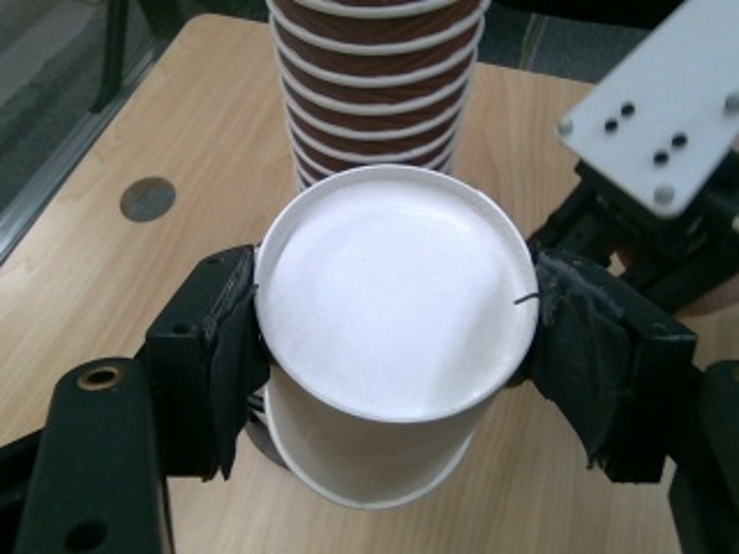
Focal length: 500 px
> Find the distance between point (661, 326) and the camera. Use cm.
roughly 7.3 centimetres
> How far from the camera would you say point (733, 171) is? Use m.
roughly 0.188 metres
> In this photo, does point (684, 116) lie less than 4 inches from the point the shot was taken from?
no
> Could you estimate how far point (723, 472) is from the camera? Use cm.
roughly 5.8 centimetres
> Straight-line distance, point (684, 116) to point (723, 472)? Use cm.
roughly 14.7 centimetres
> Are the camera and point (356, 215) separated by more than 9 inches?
no
